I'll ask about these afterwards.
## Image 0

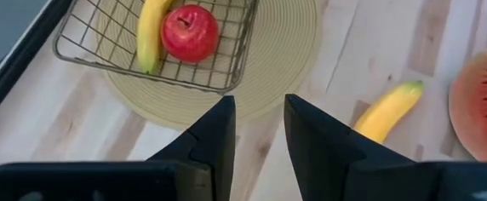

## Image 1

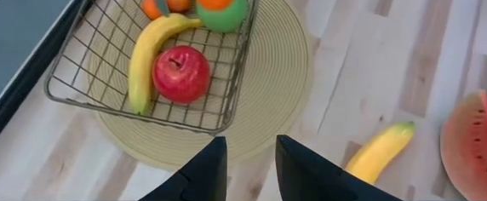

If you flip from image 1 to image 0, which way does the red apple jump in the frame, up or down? up
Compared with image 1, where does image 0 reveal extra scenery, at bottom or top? bottom
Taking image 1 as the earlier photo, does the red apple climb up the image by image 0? yes
